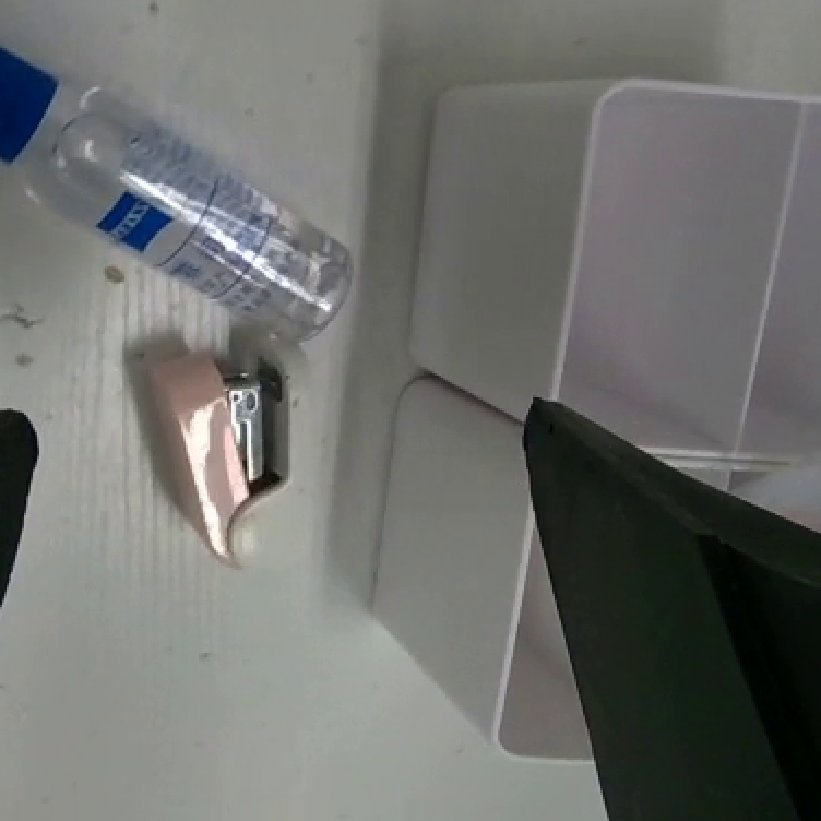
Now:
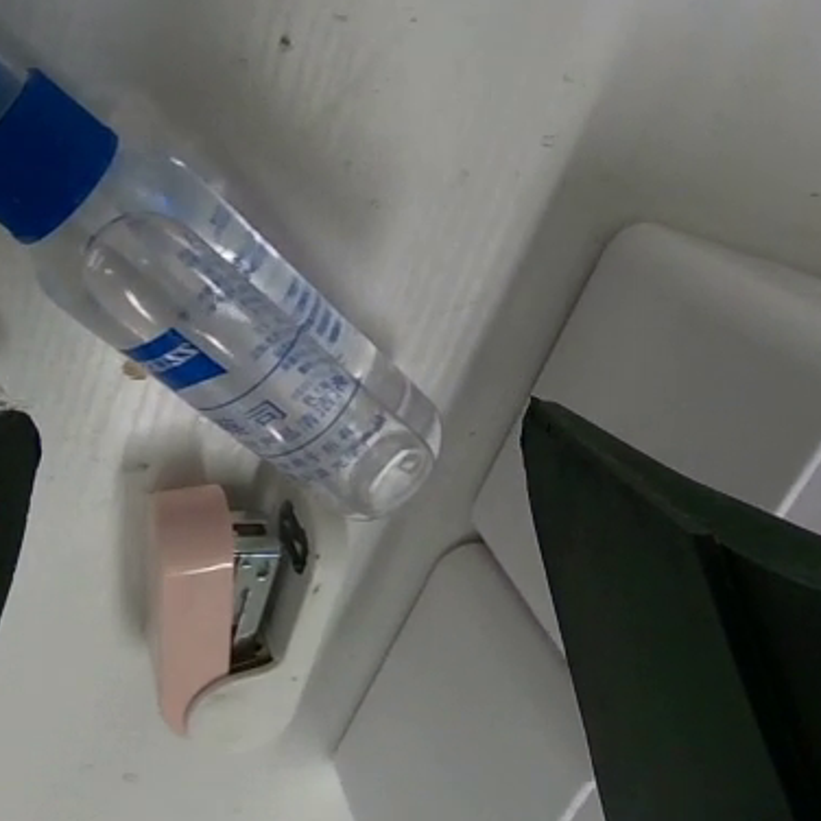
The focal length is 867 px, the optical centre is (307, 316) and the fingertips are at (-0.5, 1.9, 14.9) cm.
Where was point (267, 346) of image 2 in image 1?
[197, 196]
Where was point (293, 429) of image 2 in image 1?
[234, 257]
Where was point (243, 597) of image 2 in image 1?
[243, 430]
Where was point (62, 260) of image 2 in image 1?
[38, 168]
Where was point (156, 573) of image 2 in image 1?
[172, 435]
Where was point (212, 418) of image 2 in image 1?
[174, 269]
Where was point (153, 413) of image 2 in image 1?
[137, 309]
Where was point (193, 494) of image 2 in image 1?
[183, 358]
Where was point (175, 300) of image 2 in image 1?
[123, 173]
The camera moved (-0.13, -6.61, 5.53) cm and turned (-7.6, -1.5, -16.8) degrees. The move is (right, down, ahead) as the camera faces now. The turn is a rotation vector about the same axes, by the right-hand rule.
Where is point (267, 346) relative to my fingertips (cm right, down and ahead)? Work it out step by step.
In image 1: (197, 196)
Lens distortion: small
With the camera's turn undone = (197, 196) rotated by (7.6, 1.5, 16.8) degrees = (274, 54)
Parallax in y = 54 - 346 = -292 px
Pixels from centre = 54 - 316 = -262 px
Depth = (focal length · move down - pixels from centre · move ahead) / parallax = (867 · (-6.61) - (-262) · 5.53) / (-292) = (-5730.87 - (-1448.86)) / (-292) = -4282.01 / (-292) = 14.7 cm
Right of the camera = (x - centre x) · depth / focal length = (267 - 307) · 14.7 / 867 = -0.7 cm
Down from the camera = (y - centre y) · depth / focal length = (346 - 316) · 14.7 / 867 = 0.5 cm
From the fingertips = (right, down, depth) - fingertips = (-0.7, 0.5, 14.7) - (-0.5, 1.9, 14.9) = (-0.2, -1.4, -0.2) cm
Would closing now pinch that exact spot? maybe
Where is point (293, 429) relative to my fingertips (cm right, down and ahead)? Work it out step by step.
In image 1: (234, 257)
Lens distortion: small
With the camera's turn undone = (234, 257) rotated by (7.6, 1.5, 16.8) degrees = (293, 126)
Parallax in y = 126 - 429 = -303 px
Pixels from centre = 126 - 316 = -190 px
Depth = (focal length · move down - pixels from centre · move ahead) / parallax = (867 · (-6.61) - (-190) · 5.53) / (-303) = (-5730.87 - (-1050.7)) / (-303) = -4680.17 / (-303) = 15.4 cm
Right of the camera = (x - centre x) · depth / focal length = (293 - 307) · 15.4 / 867 = -0.2 cm
Down from the camera = (y - centre y) · depth / focal length = (429 - 316) · 15.4 / 867 = 2.0 cm
From the fingertips = (right, down, depth) - fingertips = (-0.2, 2.0, 15.4) - (-0.5, 1.9, 14.9) = (0.3, 0.1, 0.5) cm
Would closing now pinch that exact spot? yes
